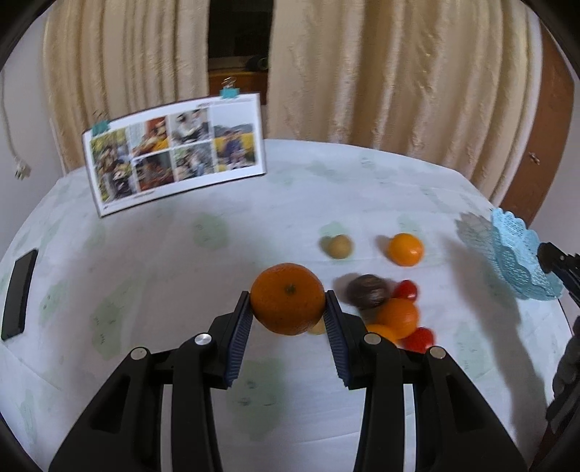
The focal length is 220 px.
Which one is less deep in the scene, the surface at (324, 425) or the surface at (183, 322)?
the surface at (324, 425)

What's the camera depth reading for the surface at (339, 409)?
128 millimeters

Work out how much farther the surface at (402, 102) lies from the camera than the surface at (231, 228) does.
309 millimeters

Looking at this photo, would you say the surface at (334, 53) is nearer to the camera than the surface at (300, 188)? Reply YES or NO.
NO

